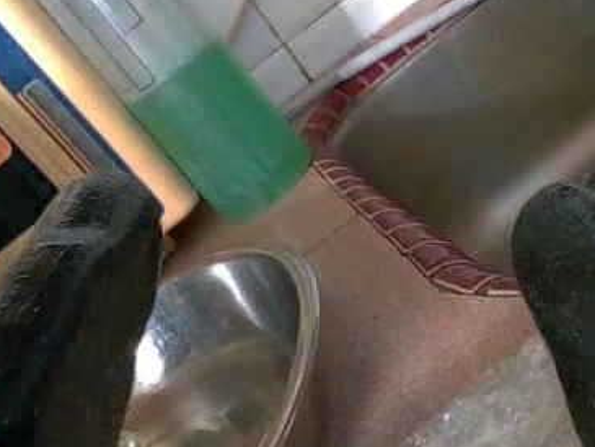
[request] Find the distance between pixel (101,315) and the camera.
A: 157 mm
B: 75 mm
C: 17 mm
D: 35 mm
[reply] B
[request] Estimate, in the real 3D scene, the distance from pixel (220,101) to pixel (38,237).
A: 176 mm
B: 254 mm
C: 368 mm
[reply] B
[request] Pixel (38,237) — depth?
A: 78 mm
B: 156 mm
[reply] A
